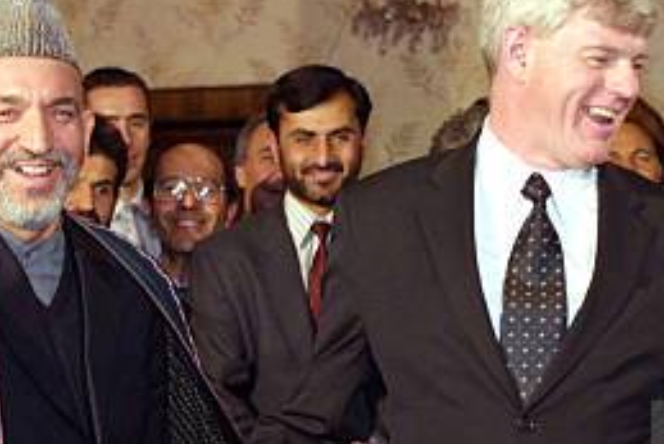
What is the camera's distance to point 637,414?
313 centimetres

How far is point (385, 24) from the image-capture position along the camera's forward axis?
8.97 metres

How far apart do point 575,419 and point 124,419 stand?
2.37ft

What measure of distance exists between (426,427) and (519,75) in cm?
52

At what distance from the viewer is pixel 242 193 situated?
22.3ft

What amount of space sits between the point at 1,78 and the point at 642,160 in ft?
9.73

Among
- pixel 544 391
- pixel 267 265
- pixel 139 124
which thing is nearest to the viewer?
pixel 544 391

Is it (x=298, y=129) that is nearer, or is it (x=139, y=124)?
(x=298, y=129)

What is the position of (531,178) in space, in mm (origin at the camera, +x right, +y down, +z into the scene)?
(290, -64, 3222)

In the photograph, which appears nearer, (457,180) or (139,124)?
(457,180)

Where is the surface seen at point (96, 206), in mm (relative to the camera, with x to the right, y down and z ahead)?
(-582, -37, 5581)

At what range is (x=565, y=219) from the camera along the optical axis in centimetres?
324

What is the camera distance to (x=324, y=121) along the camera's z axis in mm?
5280

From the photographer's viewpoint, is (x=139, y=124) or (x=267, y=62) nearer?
(x=139, y=124)

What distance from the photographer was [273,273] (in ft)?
16.1

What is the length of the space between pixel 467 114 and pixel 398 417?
254 cm

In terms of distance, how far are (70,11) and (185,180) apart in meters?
3.42

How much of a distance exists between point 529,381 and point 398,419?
0.66ft

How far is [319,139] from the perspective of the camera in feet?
17.2

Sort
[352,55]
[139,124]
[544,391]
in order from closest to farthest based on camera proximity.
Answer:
1. [544,391]
2. [139,124]
3. [352,55]

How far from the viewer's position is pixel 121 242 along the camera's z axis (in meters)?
3.56

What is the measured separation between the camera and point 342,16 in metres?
9.07

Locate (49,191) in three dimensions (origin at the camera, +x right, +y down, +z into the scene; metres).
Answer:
(-0.42, -0.05, 3.38)
